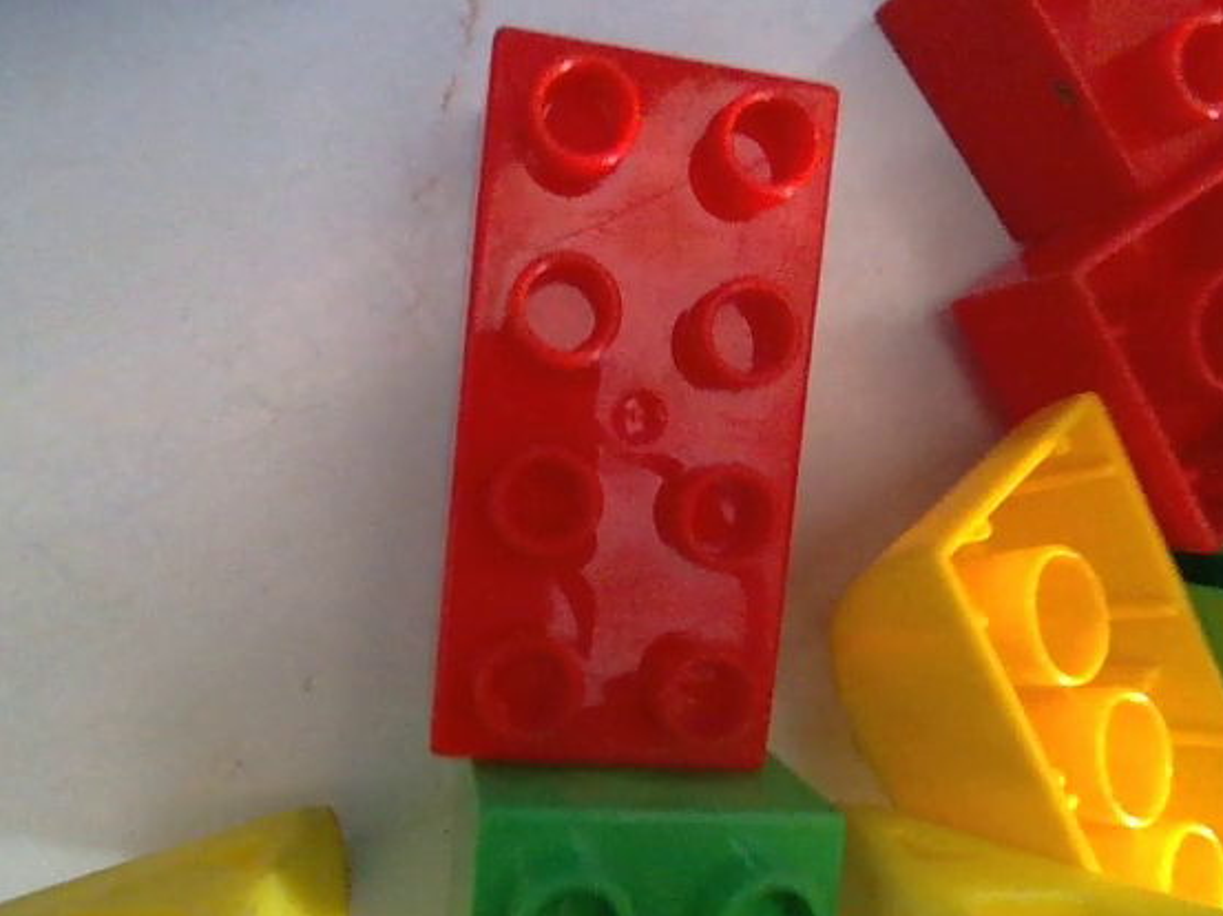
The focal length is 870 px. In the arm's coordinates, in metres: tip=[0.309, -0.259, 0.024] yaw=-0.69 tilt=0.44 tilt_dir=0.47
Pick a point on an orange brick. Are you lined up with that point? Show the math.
Orange brick: pixel (1062, 640)
Where the gripper would land: (579, 851)
Gap right in the image ≈ 0.044 m
Gap up in the image ≈ 0.023 m
Image right, in the arm's axes = (cos(yaw), sin(yaw)) = (cos(-0.69), sin(-0.69)) = (0.771, -0.637)
Image up, in the arm's axes = (-sin(yaw), cos(yaw)) = (0.637, 0.771)
Move = gap right × image right + gap up × image up = 0.044 × (0.771, -0.637) + 0.023 × (0.637, 0.771) = (0.049, -0.010) m
Target = tip + move = (0.309, -0.259) + (0.049, -0.010) = (0.358, -0.269) m
Length of the move = √(0.049² + (-0.010)²) = 0.050 m
Lined up (within 0.02 m)? 0.050 ≥ 0.02, so no
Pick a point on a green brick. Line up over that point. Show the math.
Green brick: pixel (646, 901)
Where the gripper would land: (579, 851)
Gap right in the image ≈ 0.001 m
Gap up in the image ≈ 0.006 m, after correcting for the viewing angle (in raw pixels, the point is below the landing spot)
Image right, in the arm's axes = (cos(yaw), sin(yaw)) = (cos(-0.69), sin(-0.69)) = (0.771, -0.637)
Image up, in the arm's axes = (-sin(yaw), cos(yaw)) = (0.637, 0.771)
Move = gap right × image right + gap up × image up = 0.001 × (0.771, -0.637) + 0.006 × (0.637, 0.771) = (0.005, 0.004) m
Target = tip + move = (0.309, -0.259) + (0.005, 0.004) = (0.314, -0.255) m
Length of the move = √(0.005² + 0.004²) = 0.006 m
Lined up to begin with (within 0.02 m)? 0.006 < 0.02, so yes
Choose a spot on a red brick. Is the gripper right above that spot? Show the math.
Red brick: pixel (631, 397)
Where the gripper would land: (579, 851)
Gap right in the image ≈ 0.002 m
Gap up in the image ≈ 0.047 m
Image right, in the arm's axes = (cos(yaw), sin(yaw)) = (cos(-0.69), sin(-0.69)) = (0.771, -0.637)
Image up, in the arm's axes = (-sin(yaw), cos(yaw)) = (0.637, 0.771)
Move = gap right × image right + gap up × image up = 0.002 × (0.771, -0.637) + 0.047 × (0.637, 0.771) = (0.031, 0.035) m
Target = tip + move = (0.309, -0.259) + (0.031, 0.035) = (0.340, -0.224) m
Length of the move = √(0.031² + 0.035²) = 0.047 m
Lined up (within 0.02 m)? 0.047 ≥ 0.02, so no
